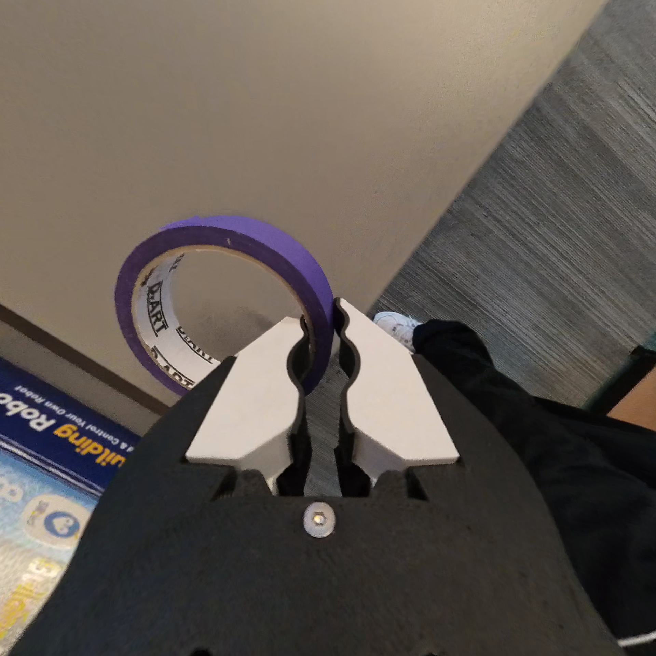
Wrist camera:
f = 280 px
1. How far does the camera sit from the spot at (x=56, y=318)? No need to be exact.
17 cm
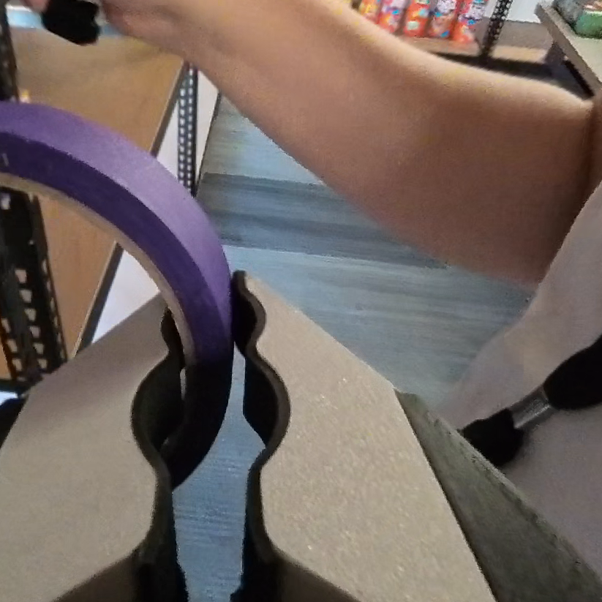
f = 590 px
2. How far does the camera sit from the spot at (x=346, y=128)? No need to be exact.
29 cm
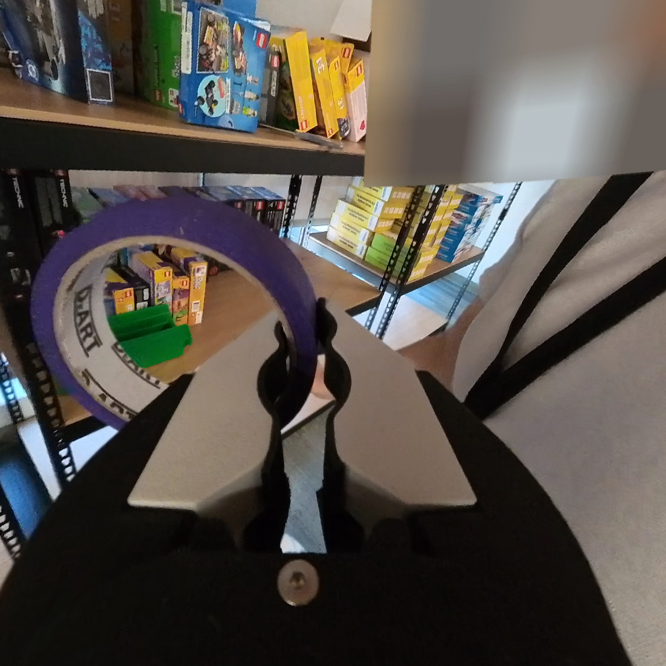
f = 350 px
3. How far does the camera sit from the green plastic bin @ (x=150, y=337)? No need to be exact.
76 cm
